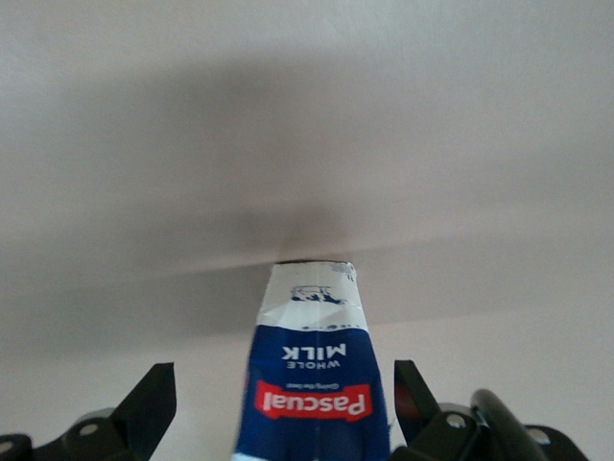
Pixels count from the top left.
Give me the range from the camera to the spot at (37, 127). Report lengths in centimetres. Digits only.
28
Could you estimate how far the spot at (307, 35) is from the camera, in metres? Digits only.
0.25
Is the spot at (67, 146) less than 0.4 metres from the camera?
yes
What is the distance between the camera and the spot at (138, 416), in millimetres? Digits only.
116
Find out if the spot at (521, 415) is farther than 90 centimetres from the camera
no
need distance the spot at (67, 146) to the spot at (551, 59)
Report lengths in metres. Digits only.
0.36
